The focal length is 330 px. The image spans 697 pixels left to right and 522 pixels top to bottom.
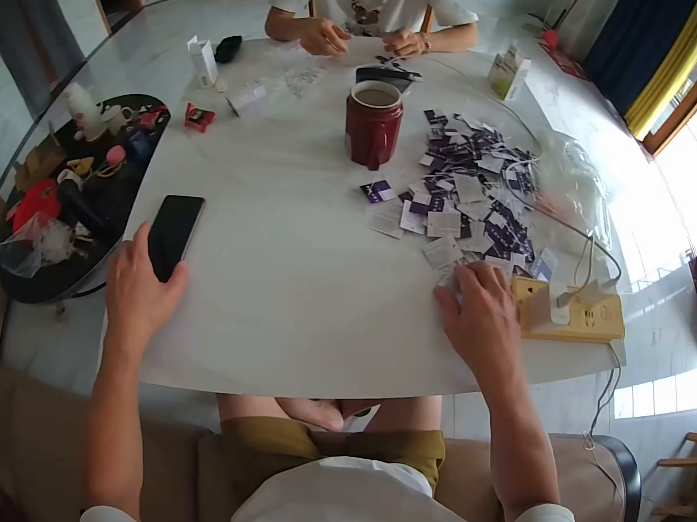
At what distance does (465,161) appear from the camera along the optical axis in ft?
1.545

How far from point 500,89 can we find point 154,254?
29.46 inches

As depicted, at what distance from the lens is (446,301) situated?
37.5cm

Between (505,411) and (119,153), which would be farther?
(119,153)

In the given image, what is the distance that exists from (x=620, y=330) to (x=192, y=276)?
61.7 centimetres

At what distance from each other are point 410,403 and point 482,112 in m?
0.597

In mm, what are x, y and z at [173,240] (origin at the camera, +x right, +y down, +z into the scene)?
(-252, -32, 424)

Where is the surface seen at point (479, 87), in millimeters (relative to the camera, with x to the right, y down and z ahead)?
(288, -390, 609)

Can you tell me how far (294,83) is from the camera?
0.561 metres

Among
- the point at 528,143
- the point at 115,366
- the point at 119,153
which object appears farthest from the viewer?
the point at 119,153

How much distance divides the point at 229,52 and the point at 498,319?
787 millimetres

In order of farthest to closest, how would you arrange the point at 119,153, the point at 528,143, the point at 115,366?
the point at 119,153 → the point at 528,143 → the point at 115,366

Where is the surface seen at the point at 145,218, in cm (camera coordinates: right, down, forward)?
(-30.8, -6.9, 42.6)

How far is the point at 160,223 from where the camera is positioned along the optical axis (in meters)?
0.429

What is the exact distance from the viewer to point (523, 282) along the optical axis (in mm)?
378

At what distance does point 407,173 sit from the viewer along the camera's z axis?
1.572 ft

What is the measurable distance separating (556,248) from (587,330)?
0.459ft

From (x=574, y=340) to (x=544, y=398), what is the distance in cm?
98.8

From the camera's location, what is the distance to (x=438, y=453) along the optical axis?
0.551 meters

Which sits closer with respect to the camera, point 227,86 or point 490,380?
point 490,380

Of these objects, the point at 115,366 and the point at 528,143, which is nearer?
the point at 115,366

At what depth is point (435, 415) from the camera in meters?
0.585

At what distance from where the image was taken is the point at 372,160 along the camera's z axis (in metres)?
0.441
